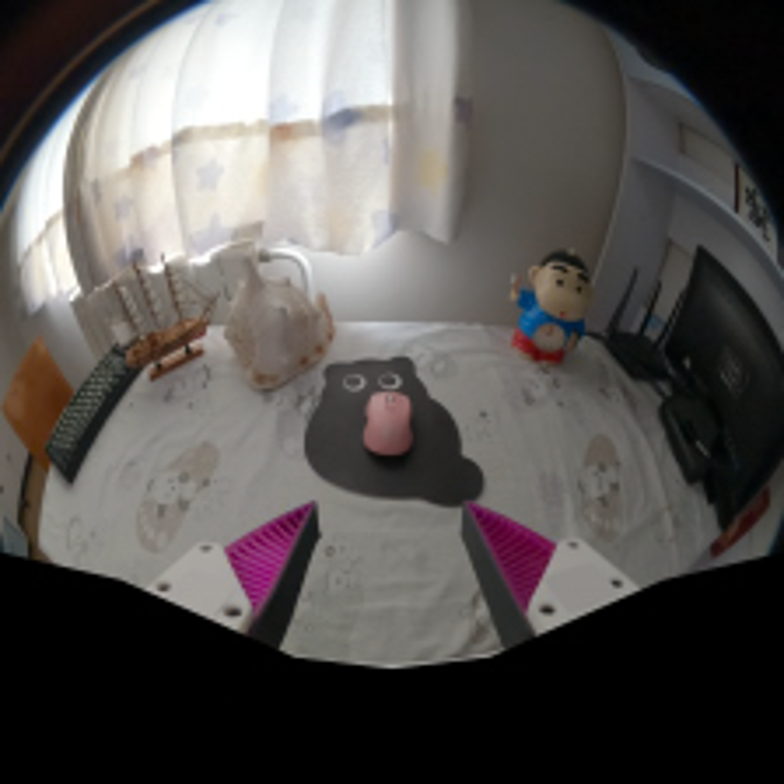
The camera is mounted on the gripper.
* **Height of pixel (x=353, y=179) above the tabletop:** 27.1 centimetres
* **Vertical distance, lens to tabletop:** 36.4 centimetres
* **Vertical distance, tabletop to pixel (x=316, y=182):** 25.8 centimetres
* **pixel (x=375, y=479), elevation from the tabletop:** 0.0 centimetres
